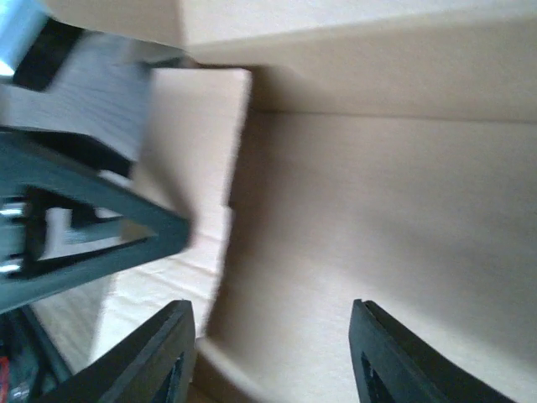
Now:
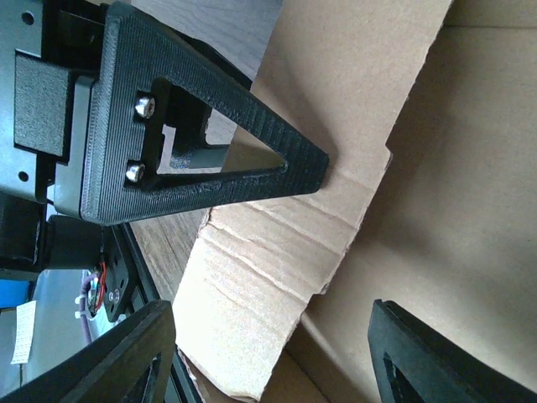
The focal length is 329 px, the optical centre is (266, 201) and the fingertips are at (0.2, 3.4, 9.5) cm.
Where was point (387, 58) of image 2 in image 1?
[215, 143]
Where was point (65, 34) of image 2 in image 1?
out of view
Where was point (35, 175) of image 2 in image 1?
out of view
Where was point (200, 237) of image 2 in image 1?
[108, 306]
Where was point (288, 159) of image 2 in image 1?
[157, 229]
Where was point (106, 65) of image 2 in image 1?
out of view
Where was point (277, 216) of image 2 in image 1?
[161, 277]
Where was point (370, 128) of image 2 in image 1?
[215, 194]
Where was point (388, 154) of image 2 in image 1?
[231, 211]
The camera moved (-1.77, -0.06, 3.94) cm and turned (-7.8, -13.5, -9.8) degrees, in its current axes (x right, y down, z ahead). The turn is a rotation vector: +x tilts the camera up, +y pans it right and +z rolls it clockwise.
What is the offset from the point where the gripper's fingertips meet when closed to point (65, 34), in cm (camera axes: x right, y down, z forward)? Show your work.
Match in image 1: out of view, so can't triangulate
Estimated depth: about 9.5 cm
Right of the camera = (x - centre x) * depth / focal length = (65 - 266) * 9.5 / 329 = -5.8 cm
Down from the camera = (y - centre y) * depth / focal length = (34 - 201) * 9.5 / 329 = -4.8 cm
Offset = (right, down, depth) - fingertips = (-5.8, -4.8, 9.5) - (0.2, 3.4, 9.5) = (-6.0, -8.2, 0.0) cm
Between the fingers? no
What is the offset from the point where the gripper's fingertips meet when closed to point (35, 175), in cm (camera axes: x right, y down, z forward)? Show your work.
Match in image 1: out of view, so can't triangulate
Estimated depth: about 10.1 cm
Right of the camera = (x - centre x) * depth / focal length = (35 - 266) * 10.1 / 329 = -7.1 cm
Down from the camera = (y - centre y) * depth / focal length = (175 - 201) * 10.1 / 329 = -0.8 cm
Offset = (right, down, depth) - fingertips = (-7.1, -0.8, 10.1) - (0.2, 3.4, 9.5) = (-7.3, -4.2, 0.6) cm
Between the fingers? no
